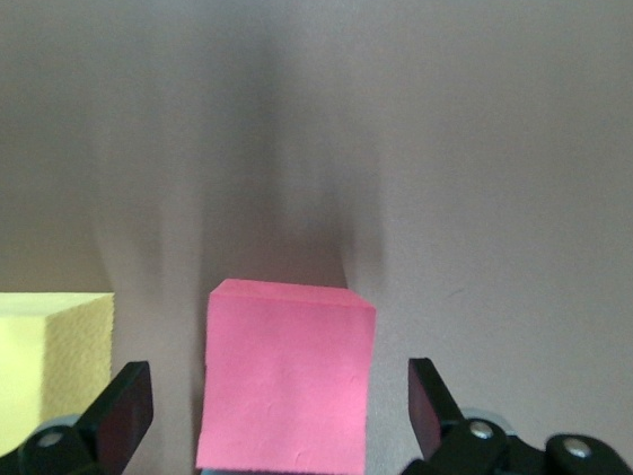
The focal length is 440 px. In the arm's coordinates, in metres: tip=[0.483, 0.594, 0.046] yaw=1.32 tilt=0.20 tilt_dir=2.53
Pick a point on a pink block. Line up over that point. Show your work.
Pink block: pixel (284, 374)
Spot straight below the gripper: (280, 364)
Gap right in the image ≈ 0.002 m
Gap up in the image ≈ 0.001 m
Image right, in the arm's axes = (cos(yaw), sin(yaw)) = (cos(1.32), sin(1.32)) = (0.248, 0.969)
Image up, in the arm's axes = (-sin(yaw), cos(yaw)) = (-0.969, 0.248)
Move = gap right · image right + gap up · image up = 0.002 · (0.248, 0.969) + 0.001 · (-0.969, 0.248) = (0.000, 0.002) m
Target = tip + move = (0.483, 0.594) + (0.000, 0.002) = (0.483, 0.596) m
Length of the move = √(0.000² + 0.002²) = 0.002 m
Lined up already (within 0.02 m)? 0.002 < 0.02, so yes
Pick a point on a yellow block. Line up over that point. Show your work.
Yellow block: pixel (26, 369)
Spot straight below the gripper: (280, 364)
Gap right in the image ≈ -0.086 m
Gap up in the image ≈ 0.005 m
Image right, in the arm's axes = (cos(yaw), sin(yaw)) = (cos(1.32), sin(1.32)) = (0.248, 0.969)
Image up, in the arm's axes = (-sin(yaw), cos(yaw)) = (-0.969, 0.248)
Move = gap right · image right + gap up · image up = -0.086 · (0.248, 0.969) + 0.005 · (-0.969, 0.248) = (-0.026, -0.082) m
Target = tip + move = (0.483, 0.594) + (-0.026, -0.082) = (0.457, 0.512) m
Length of the move = √((-0.026)² + (-0.082)²) = 0.086 m
Lined up already (within 0.02 m)? 0.086 ≥ 0.02, so no
